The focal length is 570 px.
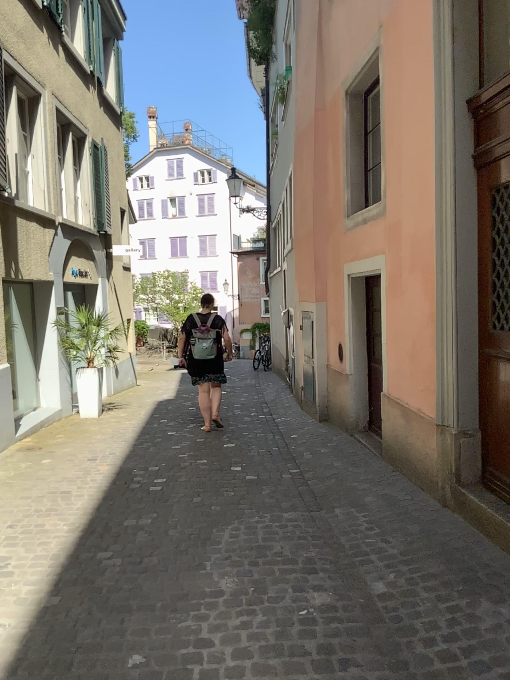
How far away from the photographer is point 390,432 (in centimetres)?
458

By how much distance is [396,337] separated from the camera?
4.41m

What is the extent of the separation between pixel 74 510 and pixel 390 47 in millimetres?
4112

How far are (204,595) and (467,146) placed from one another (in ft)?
9.41

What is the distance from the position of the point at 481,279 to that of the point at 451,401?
2.53ft

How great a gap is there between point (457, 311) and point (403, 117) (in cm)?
157

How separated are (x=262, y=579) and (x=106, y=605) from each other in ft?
2.51

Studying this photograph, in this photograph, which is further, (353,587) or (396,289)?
(396,289)

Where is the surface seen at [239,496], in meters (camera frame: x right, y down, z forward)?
(-0.13, 1.17, 4.17)

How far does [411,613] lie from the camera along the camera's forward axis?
2.46m

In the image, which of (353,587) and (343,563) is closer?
(353,587)

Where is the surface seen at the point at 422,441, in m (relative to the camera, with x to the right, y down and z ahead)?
(1.15, 0.71, 3.91)

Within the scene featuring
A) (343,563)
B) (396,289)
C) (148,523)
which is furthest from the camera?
(396,289)

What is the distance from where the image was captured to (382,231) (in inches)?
183

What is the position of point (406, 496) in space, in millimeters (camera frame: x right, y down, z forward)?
(1024, 1081, 3857)

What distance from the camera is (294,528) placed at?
352cm

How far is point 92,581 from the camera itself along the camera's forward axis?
2834mm

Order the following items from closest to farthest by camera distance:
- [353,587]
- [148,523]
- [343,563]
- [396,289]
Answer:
[353,587] < [343,563] < [148,523] < [396,289]

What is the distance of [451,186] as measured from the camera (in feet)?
11.3

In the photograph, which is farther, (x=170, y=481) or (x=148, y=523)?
(x=170, y=481)

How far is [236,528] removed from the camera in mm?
3533

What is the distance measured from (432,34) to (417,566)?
3031 mm

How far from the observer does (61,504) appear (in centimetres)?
405
